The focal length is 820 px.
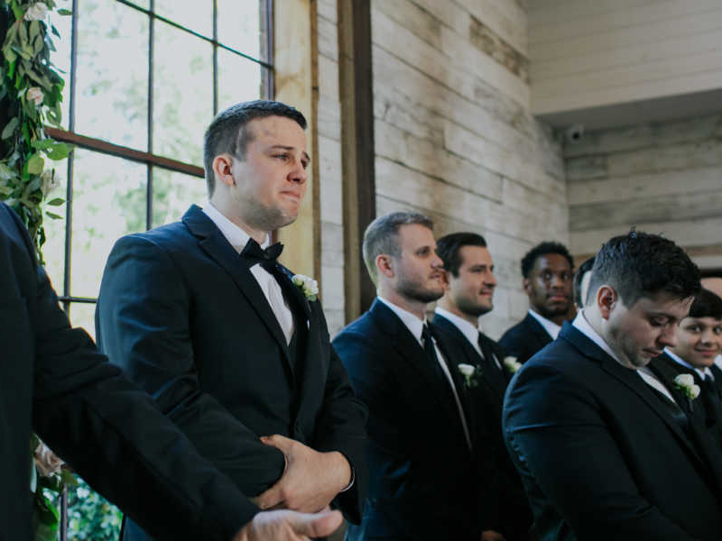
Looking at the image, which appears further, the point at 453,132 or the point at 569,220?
the point at 569,220

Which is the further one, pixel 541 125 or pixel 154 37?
pixel 541 125

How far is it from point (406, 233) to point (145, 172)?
109 centimetres

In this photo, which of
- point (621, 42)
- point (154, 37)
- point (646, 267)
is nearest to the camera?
point (646, 267)

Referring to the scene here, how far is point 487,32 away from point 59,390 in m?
5.46

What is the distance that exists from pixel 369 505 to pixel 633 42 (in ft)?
16.2

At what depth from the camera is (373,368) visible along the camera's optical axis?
2.91m

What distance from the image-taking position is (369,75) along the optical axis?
4357 millimetres

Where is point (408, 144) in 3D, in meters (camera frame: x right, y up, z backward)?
(0.28, 0.74, -4.79)

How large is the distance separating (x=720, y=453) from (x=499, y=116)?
13.6ft

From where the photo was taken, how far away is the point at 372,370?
2.91 meters

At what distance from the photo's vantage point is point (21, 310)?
1027 millimetres

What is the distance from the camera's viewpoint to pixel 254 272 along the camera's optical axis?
6.61ft

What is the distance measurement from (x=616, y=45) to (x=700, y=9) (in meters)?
0.64

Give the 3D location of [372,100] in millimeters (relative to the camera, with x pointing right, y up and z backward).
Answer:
(60, 907, -4365)

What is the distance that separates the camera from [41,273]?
44.3 inches

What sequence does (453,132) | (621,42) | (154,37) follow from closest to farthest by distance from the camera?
(154,37) < (453,132) < (621,42)

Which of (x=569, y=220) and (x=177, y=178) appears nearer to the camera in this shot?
(x=177, y=178)

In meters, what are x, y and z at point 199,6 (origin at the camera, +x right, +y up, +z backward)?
(-0.71, 1.15, -3.56)

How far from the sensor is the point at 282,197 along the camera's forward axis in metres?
2.06

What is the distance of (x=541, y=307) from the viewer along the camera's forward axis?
4.58m

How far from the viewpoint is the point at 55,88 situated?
7.63 ft

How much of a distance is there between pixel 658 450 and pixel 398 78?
310 centimetres
